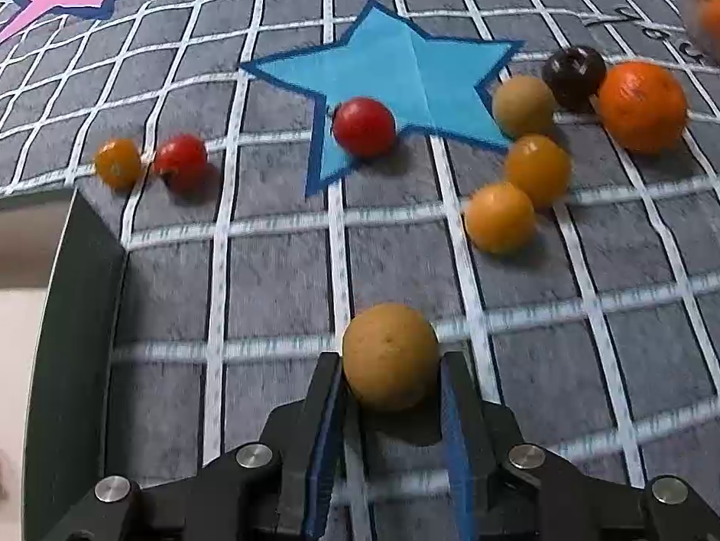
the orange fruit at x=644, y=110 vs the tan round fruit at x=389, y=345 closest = The tan round fruit
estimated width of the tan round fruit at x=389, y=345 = 0.023m
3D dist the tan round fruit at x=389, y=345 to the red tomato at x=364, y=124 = 0.084m
